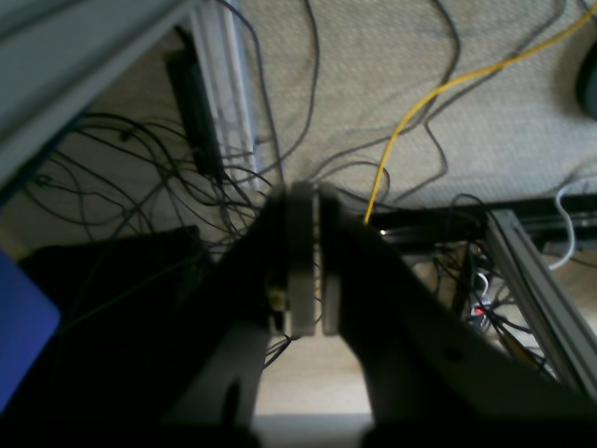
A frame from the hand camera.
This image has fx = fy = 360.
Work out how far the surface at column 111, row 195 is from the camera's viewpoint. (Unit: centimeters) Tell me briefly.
Around 75.2cm.
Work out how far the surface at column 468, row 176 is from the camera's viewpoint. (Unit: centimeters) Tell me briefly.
Around 67.7cm.
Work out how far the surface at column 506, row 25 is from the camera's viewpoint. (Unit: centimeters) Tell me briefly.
Around 50.7cm.
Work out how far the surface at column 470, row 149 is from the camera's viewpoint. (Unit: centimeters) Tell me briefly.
Around 64.1cm.
